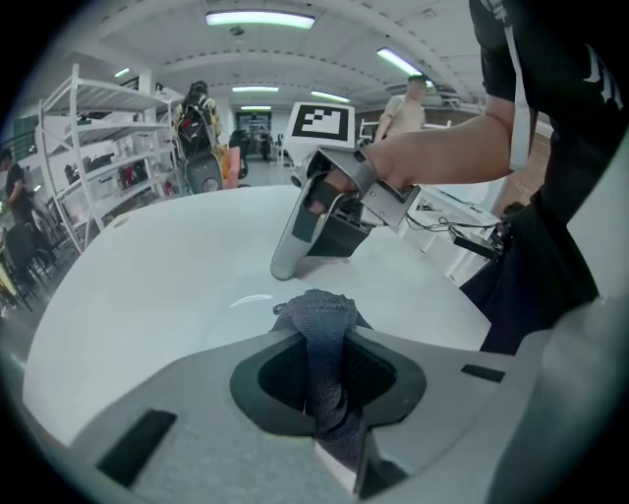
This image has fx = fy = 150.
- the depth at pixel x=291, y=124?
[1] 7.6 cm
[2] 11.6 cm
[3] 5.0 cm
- 2
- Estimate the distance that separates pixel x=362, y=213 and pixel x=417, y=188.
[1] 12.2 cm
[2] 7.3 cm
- 2
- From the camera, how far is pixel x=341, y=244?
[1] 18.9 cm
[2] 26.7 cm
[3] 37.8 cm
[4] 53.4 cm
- 1
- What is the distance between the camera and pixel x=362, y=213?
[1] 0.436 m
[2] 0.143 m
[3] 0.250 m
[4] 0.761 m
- 2
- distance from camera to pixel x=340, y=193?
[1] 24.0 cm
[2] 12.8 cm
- 2
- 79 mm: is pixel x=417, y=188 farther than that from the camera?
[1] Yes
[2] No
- 1
